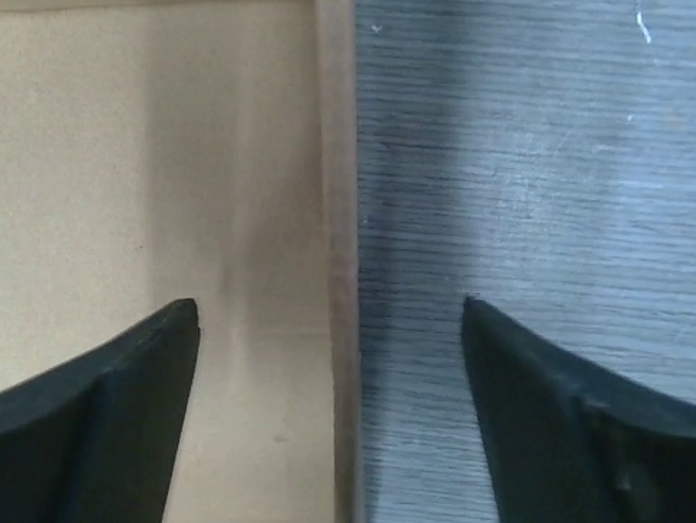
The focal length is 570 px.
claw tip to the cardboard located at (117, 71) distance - 8.4cm
